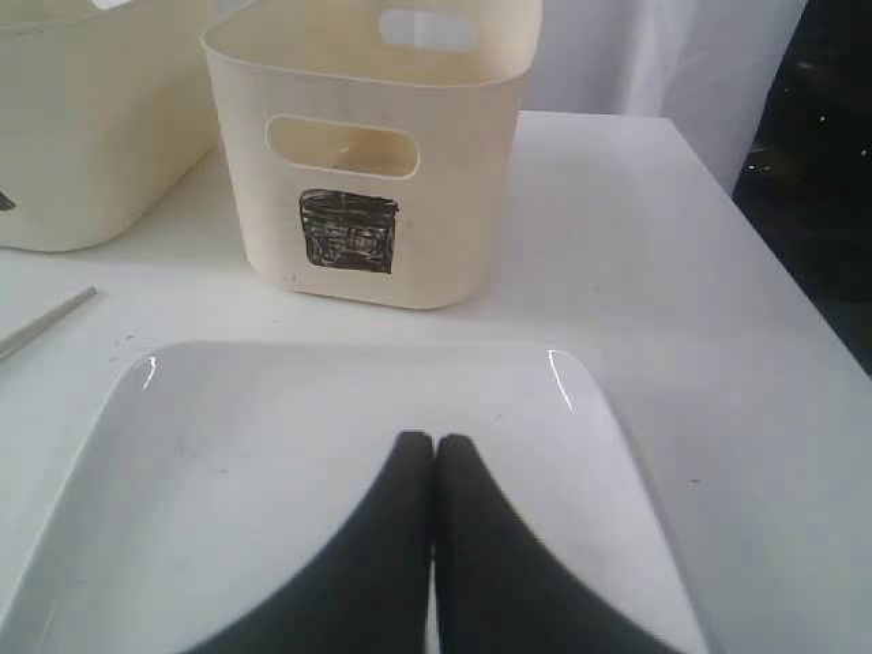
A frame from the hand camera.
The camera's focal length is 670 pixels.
Operator: how far sideways is the white plate at pixel <245, 450> from the tool tip
In centimetres, please. Positive means right.
Robot: -8.9
Operator: 9 centimetres forward along the gripper axis — would that still leave it short of the white plate at pixel <245, 450>?
Robot: yes
